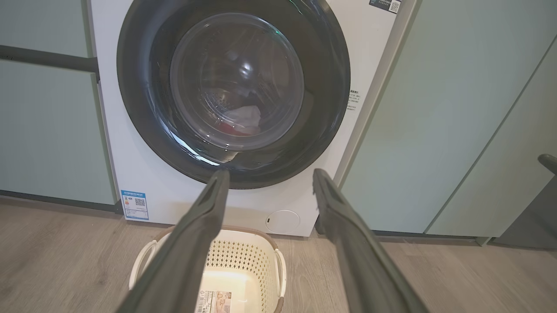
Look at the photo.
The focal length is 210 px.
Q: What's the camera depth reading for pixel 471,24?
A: around 46.1 centimeters
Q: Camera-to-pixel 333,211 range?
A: around 7.4 centimeters
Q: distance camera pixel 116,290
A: around 50.6 centimeters
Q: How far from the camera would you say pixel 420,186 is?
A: around 67.9 centimeters
